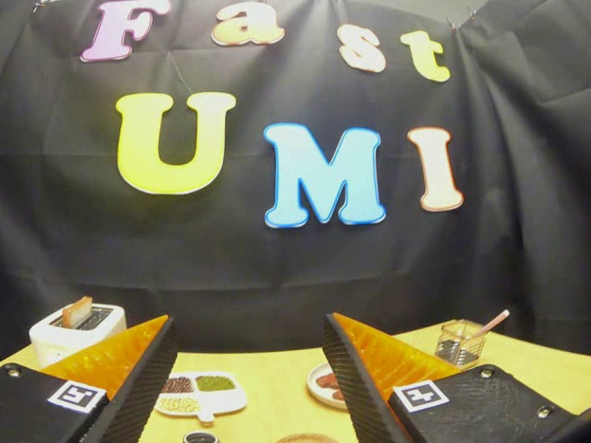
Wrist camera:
**Checking: how far is the spot at pixel (236,409) from the spot at pixel (232,2)? [cm]**
122.9 cm

**how far away is the small plate at (323,385) from the camera in this shot
[cm]**
46.1 cm

**The spot at pixel (254,181) is how far from the camera? [cm]**
73.0 cm

**please estimate depth for the spot at pixel (435,279)
[cm]**
86.9 cm

**Could you estimate how far the spot at pixel (236,409) is from the camera? [cm]**
36.9 cm

**Tell me the distance from the viewpoint to the spot at pixel (190,159). [cm]**
69.4 cm

**Find the distance between the spot at pixel (277,234) and the camera. [cm]**
73.8 cm

**Estimate the distance between the camera and the spot at pixel (232,2). [cm]**
77.7 cm

